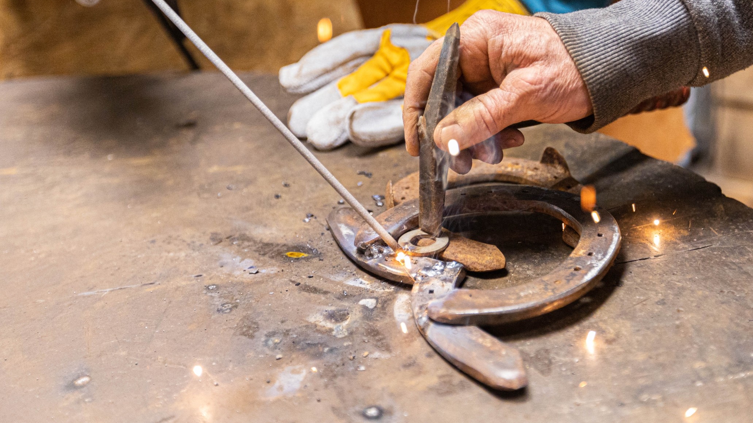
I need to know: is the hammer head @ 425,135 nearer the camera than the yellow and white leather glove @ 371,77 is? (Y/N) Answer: Y
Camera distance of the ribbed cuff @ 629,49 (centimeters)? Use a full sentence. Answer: In this image, the depth of the ribbed cuff @ 629,49 is roughly 48.8 cm.
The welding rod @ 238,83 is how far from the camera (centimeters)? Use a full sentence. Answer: The z-distance from the camera to the welding rod @ 238,83 is 51.7 cm.
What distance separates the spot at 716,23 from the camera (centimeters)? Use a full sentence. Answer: The spot at 716,23 lies at roughly 48.6 cm from the camera.
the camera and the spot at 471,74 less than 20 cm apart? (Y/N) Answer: N
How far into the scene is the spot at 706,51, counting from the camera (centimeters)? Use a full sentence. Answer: The depth of the spot at 706,51 is 49.3 cm.
